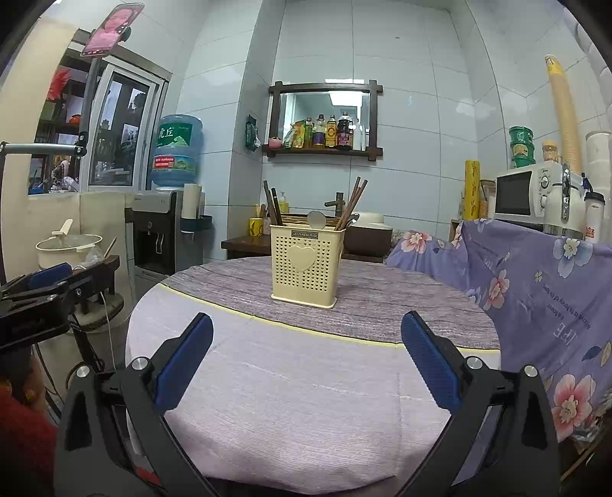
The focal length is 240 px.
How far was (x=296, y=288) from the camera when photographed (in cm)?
46.2

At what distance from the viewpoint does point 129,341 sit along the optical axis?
0.821 ft

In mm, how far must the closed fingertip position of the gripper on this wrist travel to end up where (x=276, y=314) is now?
298

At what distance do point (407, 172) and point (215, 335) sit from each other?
139.3 cm

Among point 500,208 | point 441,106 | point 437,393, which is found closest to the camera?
point 437,393

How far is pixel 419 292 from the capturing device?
543mm

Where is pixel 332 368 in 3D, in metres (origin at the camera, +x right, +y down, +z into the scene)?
(0.033, 0.153, 0.265)

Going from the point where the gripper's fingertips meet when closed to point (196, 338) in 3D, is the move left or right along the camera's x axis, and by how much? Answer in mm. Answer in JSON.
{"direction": "left", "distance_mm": 49}

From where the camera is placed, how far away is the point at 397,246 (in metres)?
0.982

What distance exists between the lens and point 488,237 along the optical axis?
32.22 inches

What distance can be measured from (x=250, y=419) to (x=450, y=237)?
58.93 inches

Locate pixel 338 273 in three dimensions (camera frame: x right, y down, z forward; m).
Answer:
(0.063, 0.052, 0.462)

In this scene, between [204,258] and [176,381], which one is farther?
[204,258]

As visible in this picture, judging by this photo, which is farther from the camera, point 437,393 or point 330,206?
point 330,206

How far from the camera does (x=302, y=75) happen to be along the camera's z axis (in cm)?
135.1

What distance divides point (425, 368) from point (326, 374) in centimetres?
20.3

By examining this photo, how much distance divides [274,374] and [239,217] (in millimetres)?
1150

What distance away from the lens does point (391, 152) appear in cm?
132.1

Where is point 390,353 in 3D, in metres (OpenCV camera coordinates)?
(0.120, 0.152, 0.296)

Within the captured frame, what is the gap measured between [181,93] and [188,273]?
1321 mm

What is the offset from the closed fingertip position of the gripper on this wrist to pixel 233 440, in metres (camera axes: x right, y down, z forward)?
(-0.064, 0.131, 0.014)

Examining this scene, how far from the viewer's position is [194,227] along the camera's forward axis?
101.3 cm

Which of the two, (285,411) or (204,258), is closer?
(285,411)

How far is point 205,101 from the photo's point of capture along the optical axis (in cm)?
111.3

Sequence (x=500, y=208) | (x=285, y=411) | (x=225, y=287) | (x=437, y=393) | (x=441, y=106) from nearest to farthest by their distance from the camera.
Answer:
(x=437, y=393) < (x=285, y=411) < (x=225, y=287) < (x=500, y=208) < (x=441, y=106)

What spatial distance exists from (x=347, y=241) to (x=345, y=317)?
2.081ft

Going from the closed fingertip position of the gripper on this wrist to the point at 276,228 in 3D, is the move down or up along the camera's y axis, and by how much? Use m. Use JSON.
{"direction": "up", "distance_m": 0.071}
